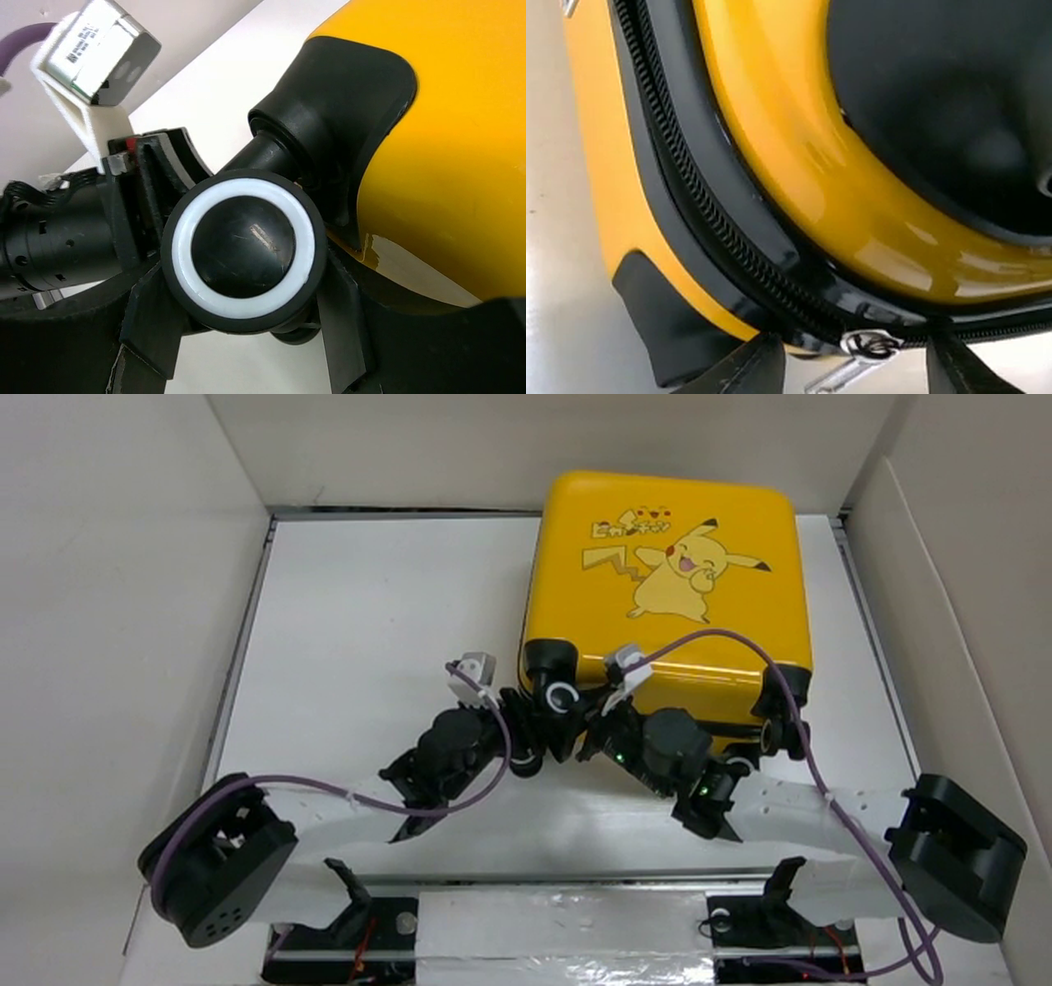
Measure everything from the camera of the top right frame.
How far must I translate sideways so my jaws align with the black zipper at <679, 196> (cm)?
4.2 centimetres left.
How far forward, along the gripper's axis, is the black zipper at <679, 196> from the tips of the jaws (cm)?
2.3 centimetres.
